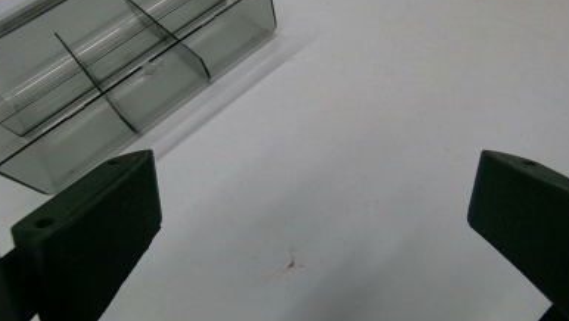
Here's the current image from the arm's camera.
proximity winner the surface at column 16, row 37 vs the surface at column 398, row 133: The surface at column 398, row 133
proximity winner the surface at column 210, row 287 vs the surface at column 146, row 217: The surface at column 146, row 217
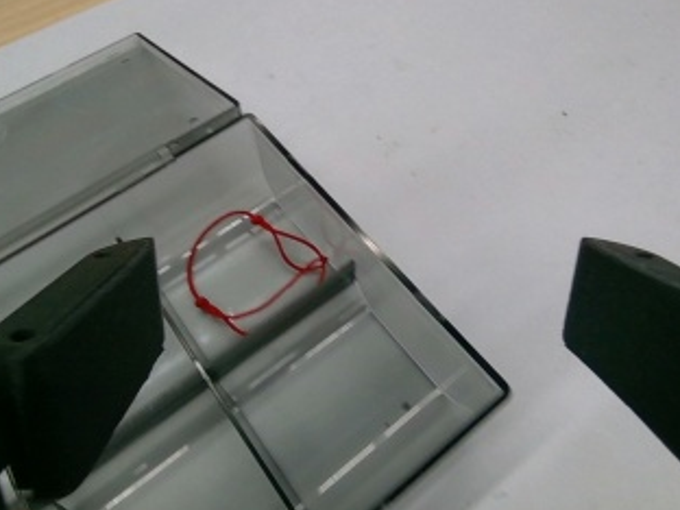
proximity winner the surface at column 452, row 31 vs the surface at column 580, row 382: The surface at column 580, row 382
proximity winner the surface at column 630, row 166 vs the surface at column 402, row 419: The surface at column 402, row 419
